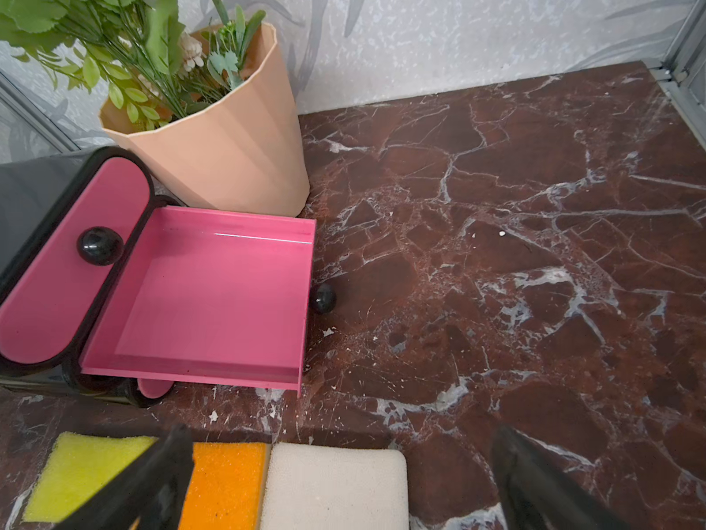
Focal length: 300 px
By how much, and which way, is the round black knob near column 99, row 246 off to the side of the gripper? Close to 19.1 cm left.
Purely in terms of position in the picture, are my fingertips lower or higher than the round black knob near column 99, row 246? The fingertips are lower in the picture.
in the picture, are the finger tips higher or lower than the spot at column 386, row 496 The finger tips are higher in the picture.
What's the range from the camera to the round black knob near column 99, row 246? Close to 23.5 cm.
